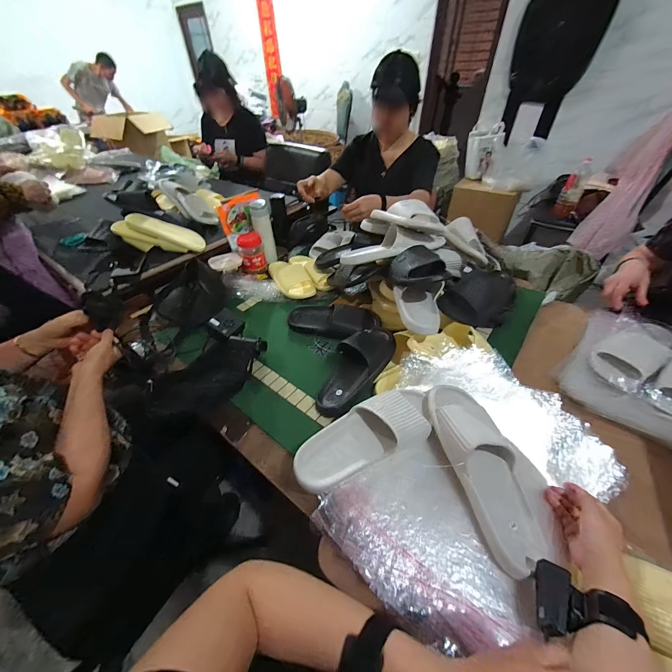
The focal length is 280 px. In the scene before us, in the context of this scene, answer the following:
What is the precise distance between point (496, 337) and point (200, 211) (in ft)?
3.782

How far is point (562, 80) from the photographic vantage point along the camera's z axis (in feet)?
5.062

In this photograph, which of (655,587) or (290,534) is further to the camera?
(290,534)

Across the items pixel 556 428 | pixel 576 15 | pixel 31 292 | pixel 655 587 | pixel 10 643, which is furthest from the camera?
pixel 576 15

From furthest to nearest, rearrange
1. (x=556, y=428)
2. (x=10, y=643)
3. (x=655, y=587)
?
(x=10, y=643) → (x=556, y=428) → (x=655, y=587)

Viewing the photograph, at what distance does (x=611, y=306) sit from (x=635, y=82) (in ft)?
4.795

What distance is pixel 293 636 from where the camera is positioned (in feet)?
0.889

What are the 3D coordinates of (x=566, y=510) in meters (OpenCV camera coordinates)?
(0.374, 0.282, 0.459)

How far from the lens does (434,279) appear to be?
1.966ft

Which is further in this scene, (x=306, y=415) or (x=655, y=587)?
(x=306, y=415)

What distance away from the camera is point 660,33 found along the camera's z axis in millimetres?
1248

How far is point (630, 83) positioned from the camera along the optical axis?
136.7 centimetres

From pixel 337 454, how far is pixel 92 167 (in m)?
2.025

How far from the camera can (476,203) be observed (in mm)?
1879

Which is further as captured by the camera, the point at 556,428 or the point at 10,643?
the point at 10,643

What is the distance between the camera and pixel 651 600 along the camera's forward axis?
13.67 inches

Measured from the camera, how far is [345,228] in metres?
1.351

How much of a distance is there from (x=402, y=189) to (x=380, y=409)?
3.293ft

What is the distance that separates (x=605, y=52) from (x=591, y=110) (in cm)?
23.2

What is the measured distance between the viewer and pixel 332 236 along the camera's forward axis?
1084mm

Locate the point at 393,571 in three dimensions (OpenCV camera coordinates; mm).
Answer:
(79, 325, 391)

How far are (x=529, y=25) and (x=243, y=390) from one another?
2316mm

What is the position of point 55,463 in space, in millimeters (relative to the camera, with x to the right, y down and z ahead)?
(-425, 194, 428)
